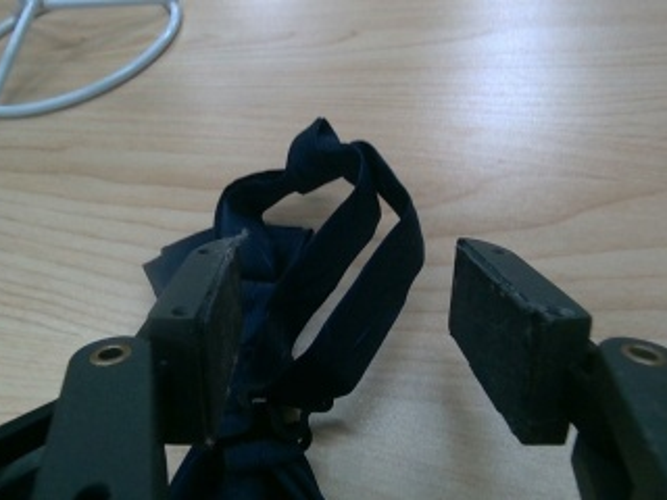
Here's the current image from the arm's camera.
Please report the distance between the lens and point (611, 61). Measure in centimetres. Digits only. 19.4
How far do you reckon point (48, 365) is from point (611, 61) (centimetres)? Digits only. 24.3
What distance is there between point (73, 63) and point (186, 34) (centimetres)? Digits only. 6.7
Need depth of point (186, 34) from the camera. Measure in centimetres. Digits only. 25.3
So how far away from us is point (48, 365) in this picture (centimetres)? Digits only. 13.9
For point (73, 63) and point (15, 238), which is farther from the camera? point (73, 63)
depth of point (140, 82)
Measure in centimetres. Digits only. 22.8
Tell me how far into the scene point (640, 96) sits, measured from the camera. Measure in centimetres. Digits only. 18.0
